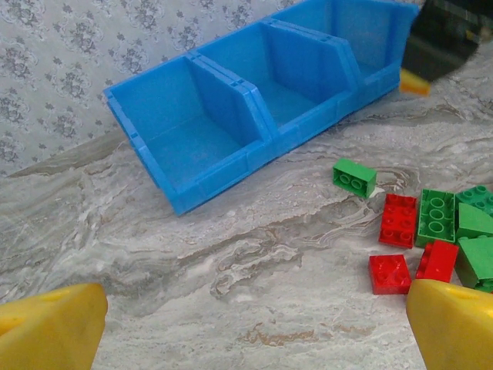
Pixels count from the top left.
Prompt: What would you say the width of the green lego at column 355, row 177 is?
Response: 3.6 cm

Prompt: How much is the width of the red lego at column 389, row 273?
Response: 3.4 cm

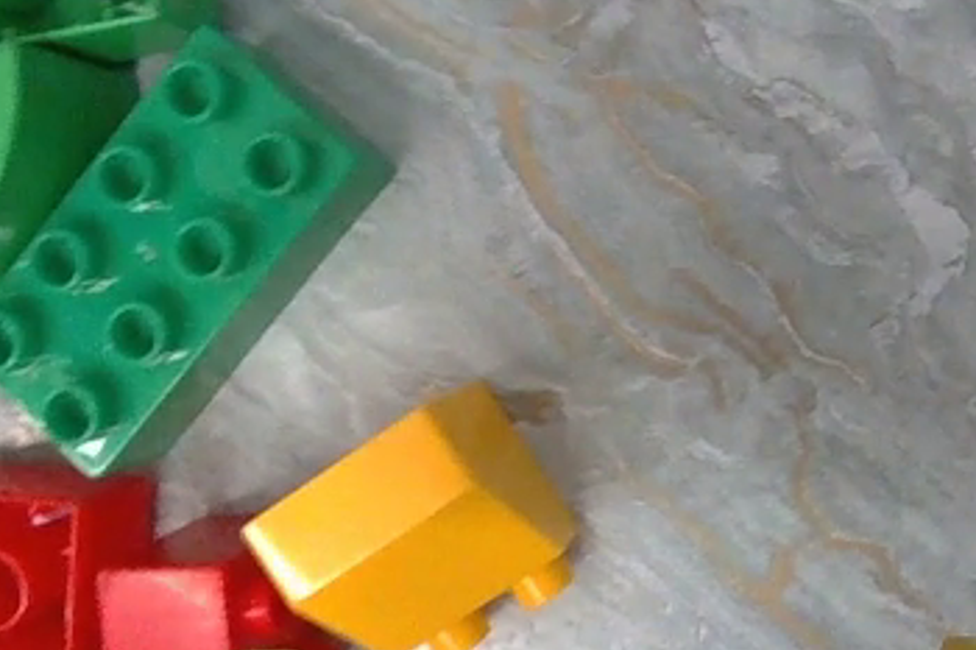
Prompt: What would you say the width of the small orange-yellow plastic lego brick at column 444, row 517 is?
Response: 4.0 cm

Prompt: How much is the width of the green brick at column 227, row 182?
Response: 3.4 cm

